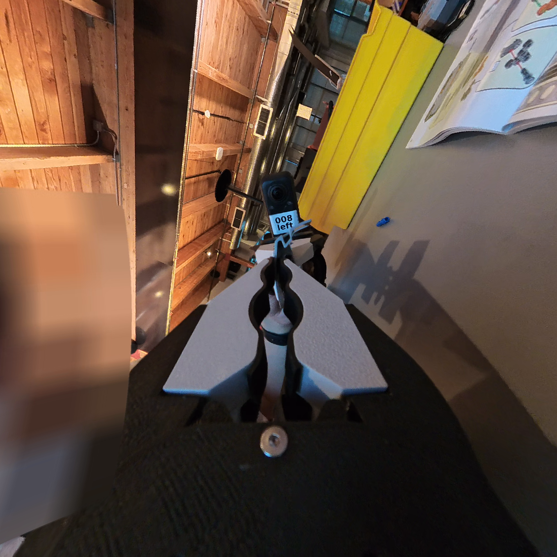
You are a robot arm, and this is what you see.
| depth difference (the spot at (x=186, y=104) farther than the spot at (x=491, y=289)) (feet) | 7.7 |
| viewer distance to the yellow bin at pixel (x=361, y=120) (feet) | 1.1 |
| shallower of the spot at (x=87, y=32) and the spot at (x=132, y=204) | spot at (x=87, y=32) |
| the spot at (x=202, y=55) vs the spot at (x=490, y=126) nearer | spot at (x=490, y=126) |
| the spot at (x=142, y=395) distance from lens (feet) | 0.2 |
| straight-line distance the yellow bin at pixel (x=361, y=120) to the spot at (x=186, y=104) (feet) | 9.4 |
